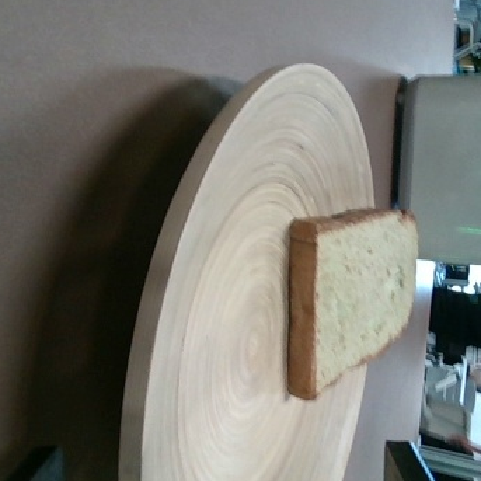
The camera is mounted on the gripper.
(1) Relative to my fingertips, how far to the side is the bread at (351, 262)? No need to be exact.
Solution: 67mm right.
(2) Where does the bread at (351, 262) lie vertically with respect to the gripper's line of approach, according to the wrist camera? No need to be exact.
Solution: 37mm up.
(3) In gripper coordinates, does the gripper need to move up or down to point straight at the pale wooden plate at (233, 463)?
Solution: Down.
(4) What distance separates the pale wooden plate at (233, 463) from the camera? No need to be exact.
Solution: 267mm.
